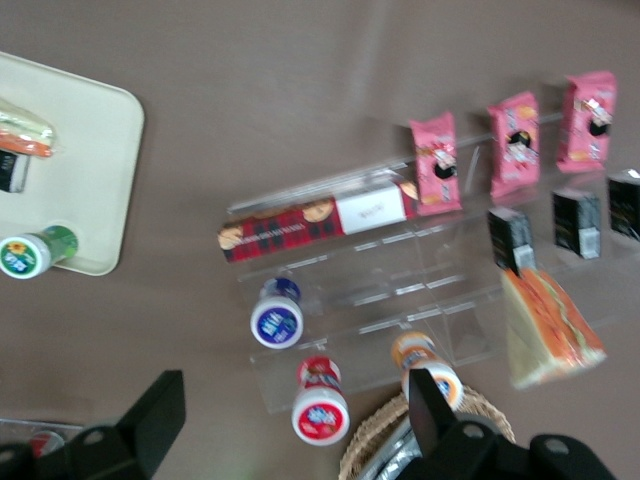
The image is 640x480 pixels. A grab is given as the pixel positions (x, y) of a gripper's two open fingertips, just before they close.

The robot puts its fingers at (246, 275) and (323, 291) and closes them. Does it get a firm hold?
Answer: No

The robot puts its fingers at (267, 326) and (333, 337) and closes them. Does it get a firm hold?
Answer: No

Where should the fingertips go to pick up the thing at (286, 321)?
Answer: [[244, 310], [311, 320]]

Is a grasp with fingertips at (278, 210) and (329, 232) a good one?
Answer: No

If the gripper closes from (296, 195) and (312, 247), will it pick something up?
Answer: Yes

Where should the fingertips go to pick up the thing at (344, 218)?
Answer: [[311, 192], [324, 242]]

